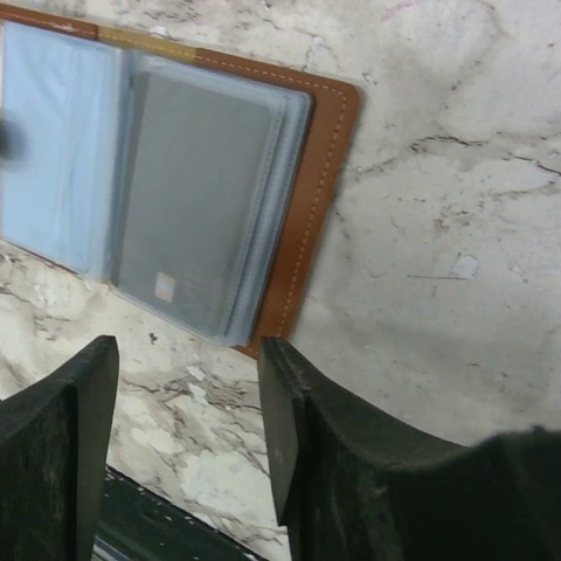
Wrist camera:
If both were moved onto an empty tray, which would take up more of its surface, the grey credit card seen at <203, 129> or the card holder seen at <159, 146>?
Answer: The card holder.
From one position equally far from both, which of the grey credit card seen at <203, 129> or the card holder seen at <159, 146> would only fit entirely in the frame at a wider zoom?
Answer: The card holder.
